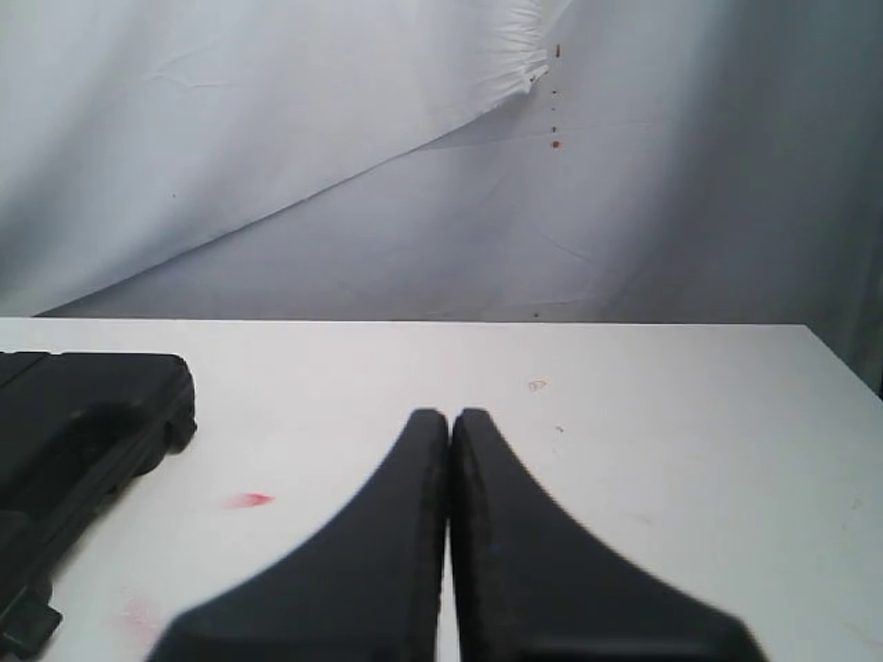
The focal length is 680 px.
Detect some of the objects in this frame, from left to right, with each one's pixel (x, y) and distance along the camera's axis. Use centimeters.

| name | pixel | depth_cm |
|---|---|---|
| black plastic case | [76, 429] | 45.9 |
| white plastic sheet | [135, 135] | 92.5 |

